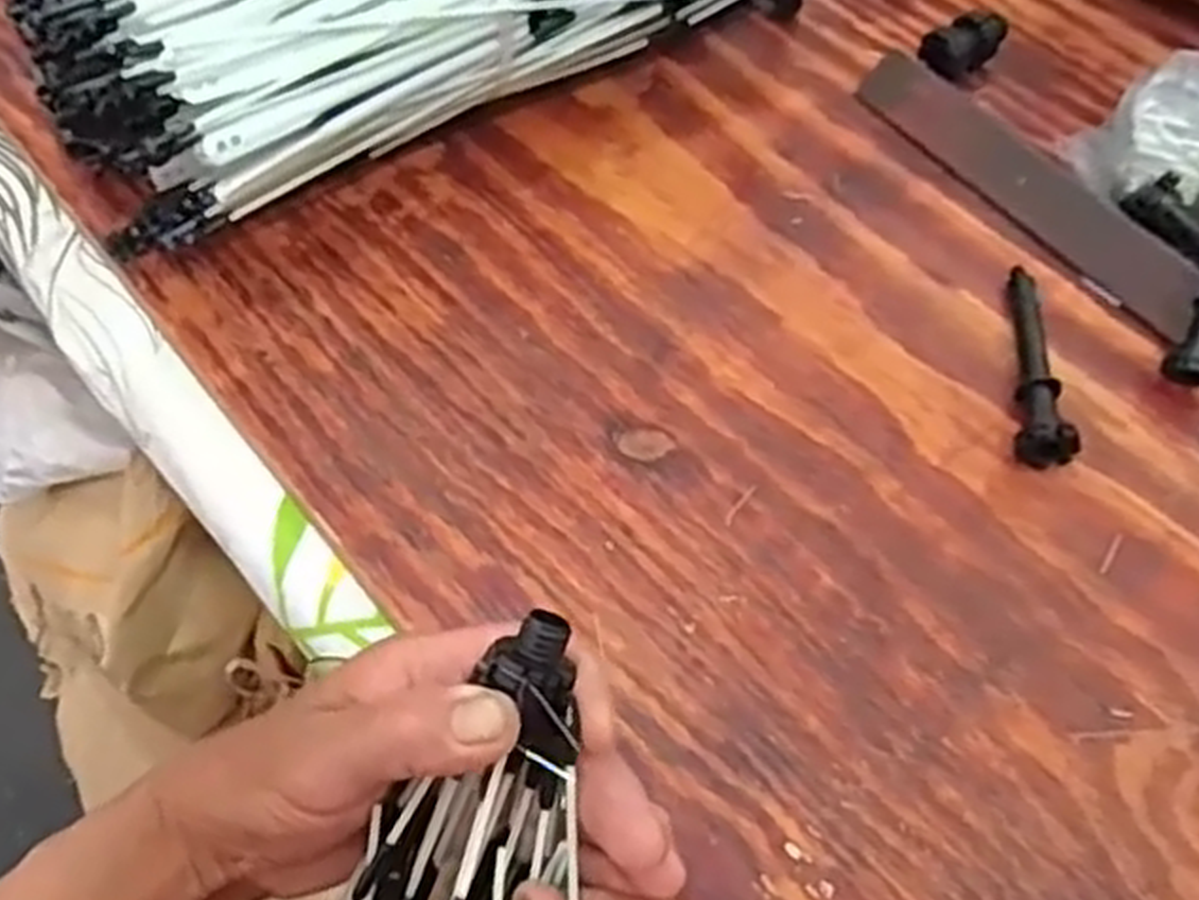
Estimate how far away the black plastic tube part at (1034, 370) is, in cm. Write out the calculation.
Edge pixels: (1010, 272), (1064, 466)
Physical size ≈ 7.7 cm
Apparent size = √((1064 - 1010)² + (466 - 272)²) = 201 px
Focal length ≈ 1190 px
Distance = focal length × physical size / apparent size = 1190 × 7.7 / 201 = 45.6 cm
